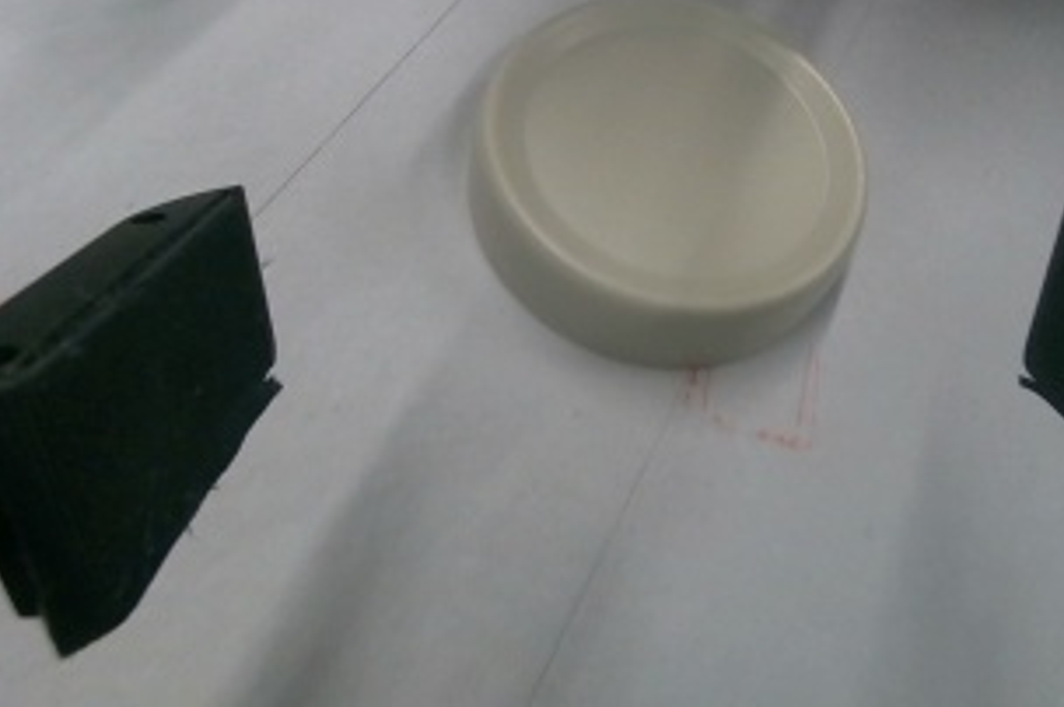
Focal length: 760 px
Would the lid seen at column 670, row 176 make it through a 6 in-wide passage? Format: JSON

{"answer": true}

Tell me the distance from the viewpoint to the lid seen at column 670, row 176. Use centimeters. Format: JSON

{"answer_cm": 15}

